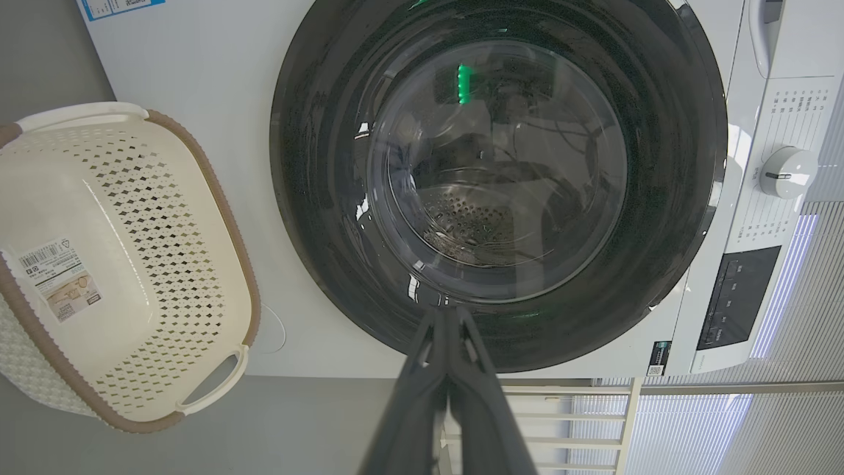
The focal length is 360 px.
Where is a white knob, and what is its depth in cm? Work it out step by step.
Pixel: (789, 170)
Edges: (781, 198), (796, 147)
Size in pixels = sqrt((796 - 781)**2 + (198 - 147)**2) = 53 px
Physical size ~ 5.3 cm
Distance from the camera = focal length * physical size / size in pixels = 360 * 5.3 / 53 = 36.0 cm
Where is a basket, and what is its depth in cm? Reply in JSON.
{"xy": [122, 291], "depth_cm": 42.4}
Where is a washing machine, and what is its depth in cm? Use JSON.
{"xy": [505, 157], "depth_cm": 42.1}
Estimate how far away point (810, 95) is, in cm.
34.0
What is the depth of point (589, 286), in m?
0.427
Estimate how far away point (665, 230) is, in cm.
37.5
